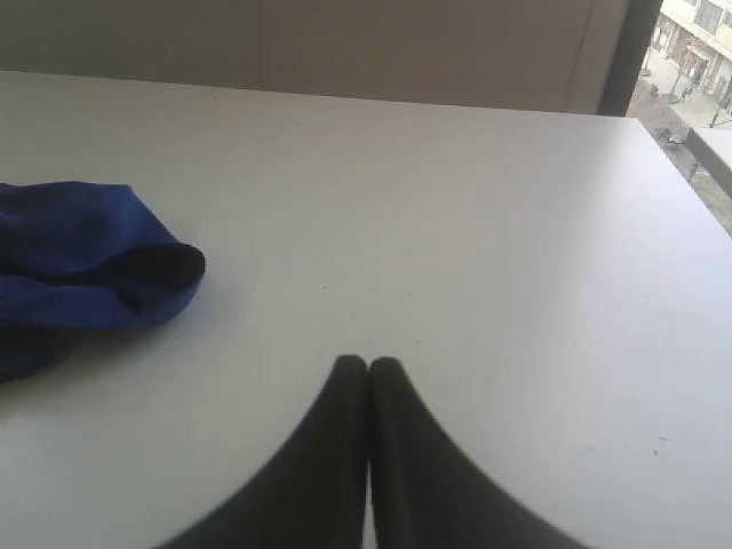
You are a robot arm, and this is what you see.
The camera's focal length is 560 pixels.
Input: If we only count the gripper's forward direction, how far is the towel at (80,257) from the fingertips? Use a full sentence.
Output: Along the gripper's pointing direction, the towel at (80,257) lies ahead of the fingertips by 262 millimeters.
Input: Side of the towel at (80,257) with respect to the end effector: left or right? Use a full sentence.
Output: To bring the tool in line with the towel at (80,257), nudge it left.
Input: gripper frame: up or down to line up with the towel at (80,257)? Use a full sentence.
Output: In the gripper frame, the vertical direction toward the towel at (80,257) is down.
